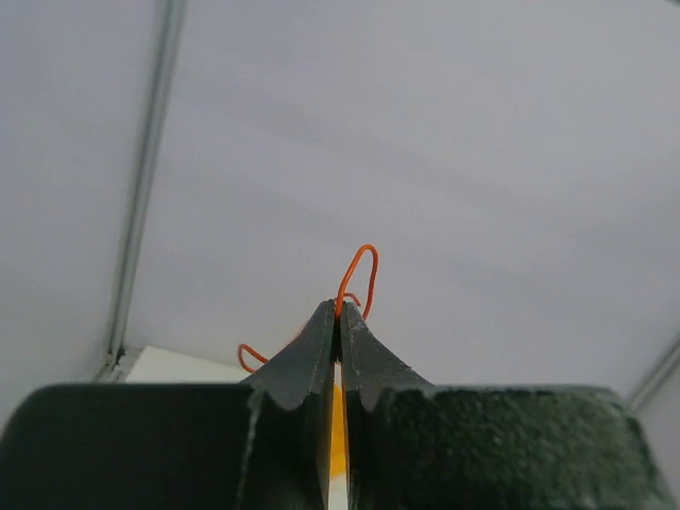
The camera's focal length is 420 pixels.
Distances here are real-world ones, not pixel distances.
direct distance the spot at <104, 61>–the spot at <214, 174>	25.9 centimetres
sensor-to-spot at <64, 316> distance	60.1 centimetres
real distance the spot at <210, 300> to the spot at <274, 351>	18.0 centimetres
the spot at <274, 351> distance to camera	91.9 centimetres
depth to the spot at <210, 300>	85.5 centimetres
